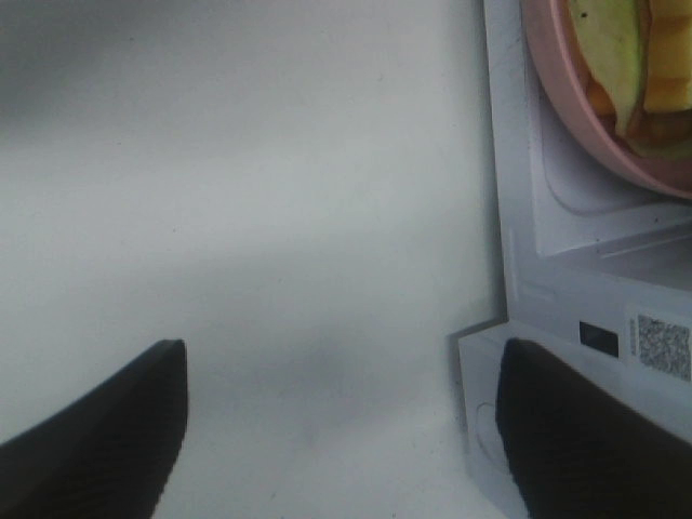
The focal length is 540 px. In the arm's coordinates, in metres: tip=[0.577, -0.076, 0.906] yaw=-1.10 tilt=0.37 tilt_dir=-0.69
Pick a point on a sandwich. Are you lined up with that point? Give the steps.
Sandwich: at (639, 64)
Going straight down, the gripper lands at: (229, 231)
Error right in the image ≈ 0.178 m
Error up in the image ≈ 0.080 m
Image right, in the arm's axes = (cos(yaw), sin(yaw)) = (cos(-1.10), sin(-1.10)) = (0.454, -0.891)
Image up, in the arm's axes = (-sin(yaw), cos(yaw)) = (0.891, 0.454)
Move = error right × image right + error up × image up = 0.178 × (0.454, -0.891) + 0.080 × (0.891, 0.454) = (0.152, -0.122) m
Goal = tip + move = (0.577, -0.076) + (0.152, -0.122) = (0.729, -0.198) m
Length of the move = √(0.152² + (-0.122)²) = 0.195 m
Lined up (within 0.02 m)? 0.195 ≥ 0.02, so no
